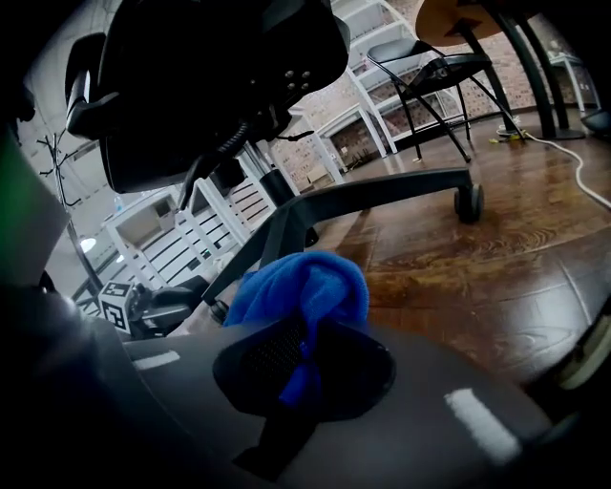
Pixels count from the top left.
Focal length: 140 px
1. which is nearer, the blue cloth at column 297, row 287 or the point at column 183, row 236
blue cloth at column 297, row 287
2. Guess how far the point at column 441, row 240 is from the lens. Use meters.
0.195
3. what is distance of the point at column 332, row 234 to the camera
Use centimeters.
46.0
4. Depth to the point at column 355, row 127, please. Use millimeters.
1930
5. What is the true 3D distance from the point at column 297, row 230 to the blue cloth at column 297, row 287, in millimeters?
141
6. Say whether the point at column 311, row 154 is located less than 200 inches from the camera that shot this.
Yes.
